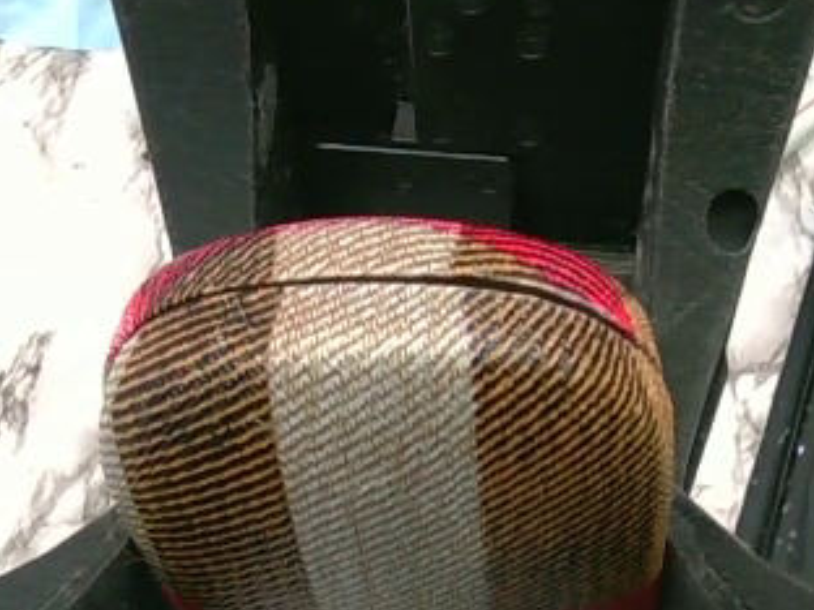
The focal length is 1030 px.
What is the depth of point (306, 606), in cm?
10.7
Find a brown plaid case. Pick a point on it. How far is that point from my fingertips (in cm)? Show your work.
Where the fingertips would meet: at (416, 502), depth ≈ 14.9 cm
Brown plaid case: at (387, 436), depth ≈ 9.3 cm
Forward = object depth - fingertip depth = 9.3 - 14.9 = -5.6 cm
Right of the fingertips ≈ 0.0 cm
Down from the fingertips ≈ -1.3 cm
Distance = √(forward² + right² + down²) = √((-5.6)² + 0.0² + (-1.3)²) = 5.7 cm
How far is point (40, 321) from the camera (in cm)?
54.8
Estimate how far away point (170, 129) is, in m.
0.15
